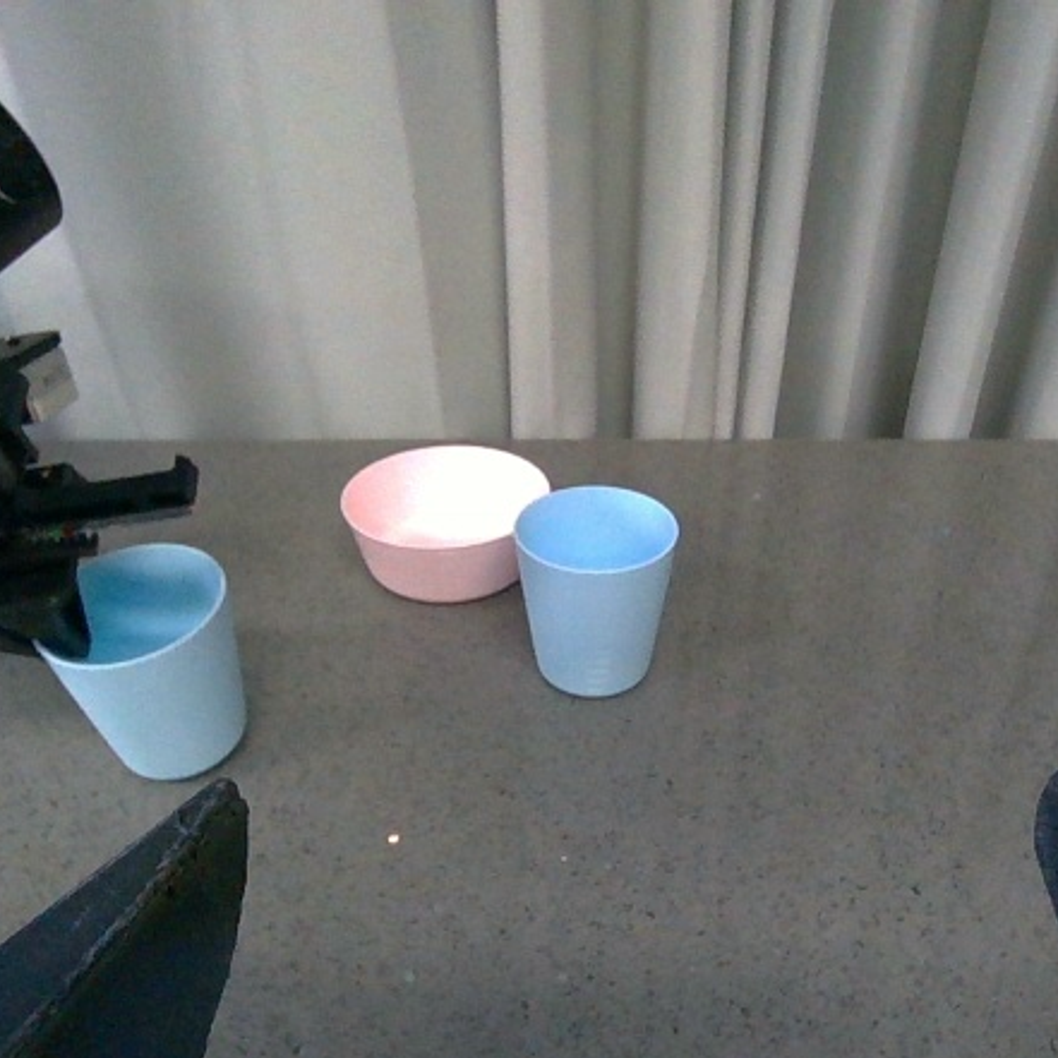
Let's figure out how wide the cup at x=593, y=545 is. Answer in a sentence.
Side to side, the width of the cup at x=593, y=545 is about 6.8 cm.

